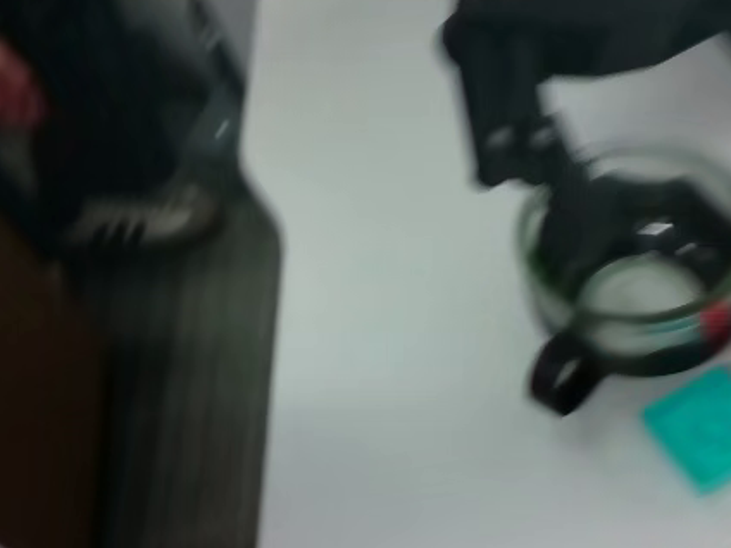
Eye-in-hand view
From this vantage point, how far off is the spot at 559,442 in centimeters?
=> About 34.9 centimeters
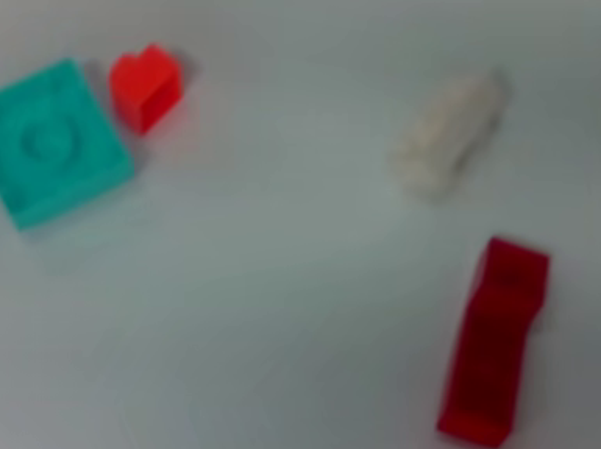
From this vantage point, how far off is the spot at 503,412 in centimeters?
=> About 21.5 centimeters
